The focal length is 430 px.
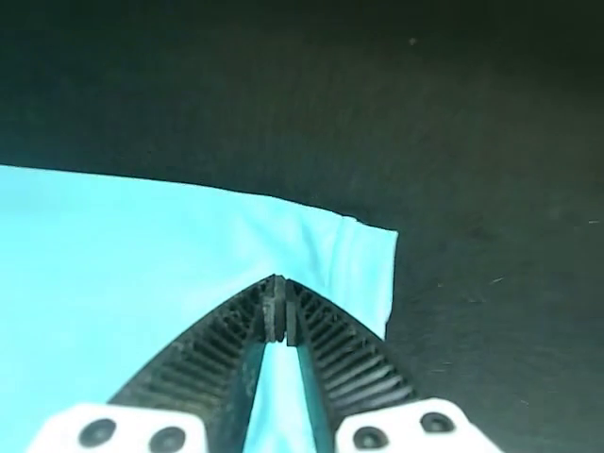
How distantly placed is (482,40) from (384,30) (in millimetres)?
49

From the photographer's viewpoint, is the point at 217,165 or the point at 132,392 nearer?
the point at 132,392

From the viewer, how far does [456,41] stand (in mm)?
213

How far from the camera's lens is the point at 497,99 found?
21.5cm

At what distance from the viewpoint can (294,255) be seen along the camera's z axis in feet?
0.686

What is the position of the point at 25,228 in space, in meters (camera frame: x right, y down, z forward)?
(-0.130, 0.004, 0.207)

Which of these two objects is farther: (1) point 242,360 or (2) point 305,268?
(2) point 305,268

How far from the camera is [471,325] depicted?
218 mm

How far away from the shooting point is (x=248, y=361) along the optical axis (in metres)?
0.101

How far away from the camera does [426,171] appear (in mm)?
215

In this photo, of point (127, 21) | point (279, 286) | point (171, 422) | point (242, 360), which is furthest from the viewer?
point (127, 21)

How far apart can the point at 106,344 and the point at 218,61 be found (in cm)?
14.8

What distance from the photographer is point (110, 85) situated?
0.677 ft

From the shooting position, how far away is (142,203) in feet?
0.683

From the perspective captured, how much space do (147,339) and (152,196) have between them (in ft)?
0.228

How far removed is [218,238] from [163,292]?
1.46 inches

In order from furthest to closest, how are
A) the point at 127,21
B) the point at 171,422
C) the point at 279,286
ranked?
the point at 127,21 > the point at 279,286 > the point at 171,422

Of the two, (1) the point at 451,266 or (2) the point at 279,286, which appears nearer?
(2) the point at 279,286

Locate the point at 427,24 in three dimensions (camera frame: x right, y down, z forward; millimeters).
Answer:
(64, -96, 212)

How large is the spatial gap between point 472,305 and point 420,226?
48 mm

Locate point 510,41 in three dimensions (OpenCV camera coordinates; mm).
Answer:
(106, -89, 214)

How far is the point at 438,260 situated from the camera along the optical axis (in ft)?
0.710
